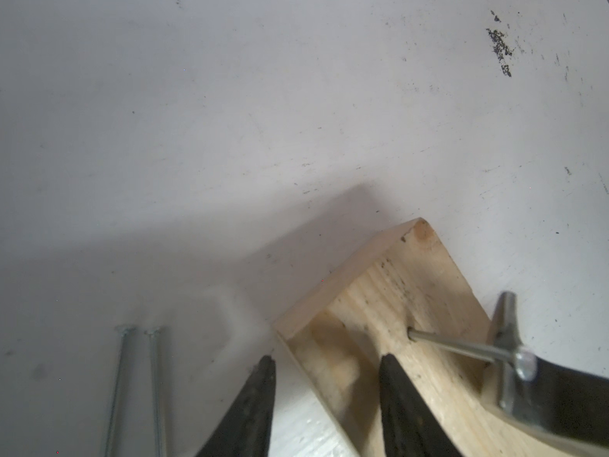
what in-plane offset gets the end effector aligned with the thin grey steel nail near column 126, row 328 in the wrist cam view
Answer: 7.9 cm left and 0.5 cm up in the end effector's frame.
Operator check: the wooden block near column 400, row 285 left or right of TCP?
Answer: Right!
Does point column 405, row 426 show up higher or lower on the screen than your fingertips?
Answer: Point column 405, row 426 is lower in the 2D image.
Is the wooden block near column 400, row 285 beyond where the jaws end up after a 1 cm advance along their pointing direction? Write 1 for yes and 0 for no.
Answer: 1
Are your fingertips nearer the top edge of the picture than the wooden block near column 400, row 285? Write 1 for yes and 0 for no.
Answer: 0.
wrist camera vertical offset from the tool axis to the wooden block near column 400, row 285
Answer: Move 1.8 cm up.
